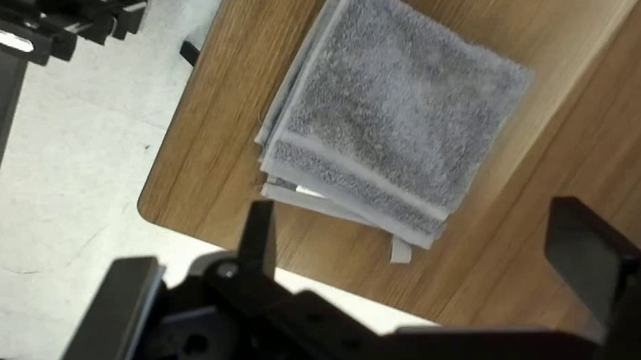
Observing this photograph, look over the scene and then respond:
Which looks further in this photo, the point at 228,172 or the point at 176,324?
the point at 228,172

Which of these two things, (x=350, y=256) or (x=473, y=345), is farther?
(x=350, y=256)

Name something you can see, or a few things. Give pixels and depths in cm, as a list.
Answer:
- towel (398, 105): 38.4 cm

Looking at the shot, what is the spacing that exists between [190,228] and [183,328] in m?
0.34

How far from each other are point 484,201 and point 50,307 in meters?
1.27

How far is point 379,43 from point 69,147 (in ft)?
3.34

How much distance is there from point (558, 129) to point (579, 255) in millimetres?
313

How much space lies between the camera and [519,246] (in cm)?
46.6

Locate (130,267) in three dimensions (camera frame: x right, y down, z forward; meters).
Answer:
(-0.042, 0.019, 0.112)

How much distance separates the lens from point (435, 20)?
37.7 centimetres

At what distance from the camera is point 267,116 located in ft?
1.30

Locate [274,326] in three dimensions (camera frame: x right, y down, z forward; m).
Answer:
(-0.008, 0.026, 0.090)

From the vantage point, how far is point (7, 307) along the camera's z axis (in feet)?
4.43

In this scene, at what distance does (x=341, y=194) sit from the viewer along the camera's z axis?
40.9cm

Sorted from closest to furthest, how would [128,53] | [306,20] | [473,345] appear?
[473,345] < [306,20] < [128,53]

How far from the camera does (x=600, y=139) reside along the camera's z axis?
0.43 metres

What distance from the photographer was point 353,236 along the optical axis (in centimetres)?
45.2

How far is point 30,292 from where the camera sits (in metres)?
1.32
